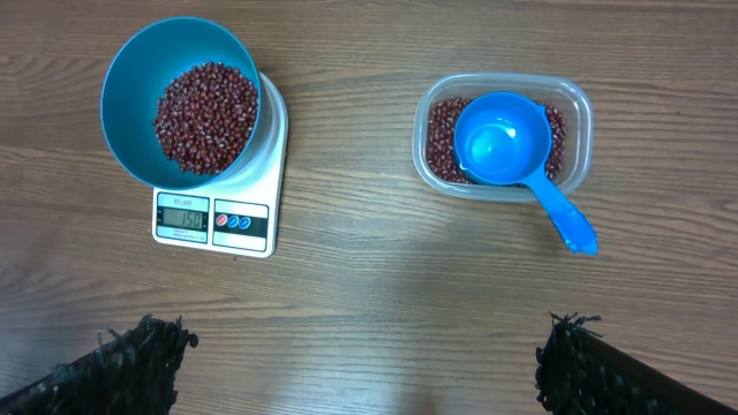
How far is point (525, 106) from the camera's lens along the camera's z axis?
0.352 metres

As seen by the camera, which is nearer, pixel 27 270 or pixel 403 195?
pixel 403 195

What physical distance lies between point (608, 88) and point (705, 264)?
0.211 meters

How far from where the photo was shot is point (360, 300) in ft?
1.414

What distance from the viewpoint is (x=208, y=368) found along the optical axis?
0.451 m

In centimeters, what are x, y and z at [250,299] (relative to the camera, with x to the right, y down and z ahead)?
(-13.8, 11.2, 44.7)

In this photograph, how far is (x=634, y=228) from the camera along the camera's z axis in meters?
0.397

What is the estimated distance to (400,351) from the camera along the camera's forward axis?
0.423 m

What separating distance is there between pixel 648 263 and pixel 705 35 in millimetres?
251

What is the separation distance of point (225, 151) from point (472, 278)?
0.303m

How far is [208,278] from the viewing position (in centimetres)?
45.5

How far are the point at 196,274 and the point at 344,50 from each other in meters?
0.326

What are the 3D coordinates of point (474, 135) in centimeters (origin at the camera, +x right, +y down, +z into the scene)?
(11.4, -7.4, 39.2)

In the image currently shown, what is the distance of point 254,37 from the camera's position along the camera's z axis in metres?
0.458

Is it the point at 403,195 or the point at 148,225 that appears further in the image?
the point at 148,225

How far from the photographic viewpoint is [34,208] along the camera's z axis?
48.7 cm

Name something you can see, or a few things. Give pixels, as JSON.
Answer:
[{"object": "clear tub", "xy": [580, 110]}]
